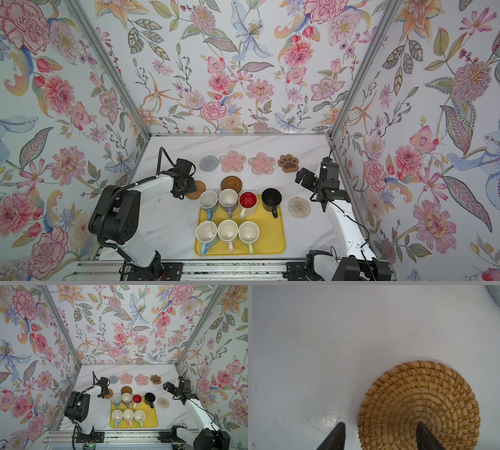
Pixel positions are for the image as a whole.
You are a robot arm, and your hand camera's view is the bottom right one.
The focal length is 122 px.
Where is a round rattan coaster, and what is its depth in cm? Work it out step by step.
Location: (425, 397)
Edges: (358, 416), (479, 416)
Apparent size = 479 - 358 = 121 px
Real size ≈ 10.5 cm
Depth = focal length × real size / apparent size = 122 × 10.5 / 121 = 10.6 cm
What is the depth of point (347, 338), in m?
0.101
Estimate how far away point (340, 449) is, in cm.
8.6
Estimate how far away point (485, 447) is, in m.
0.113
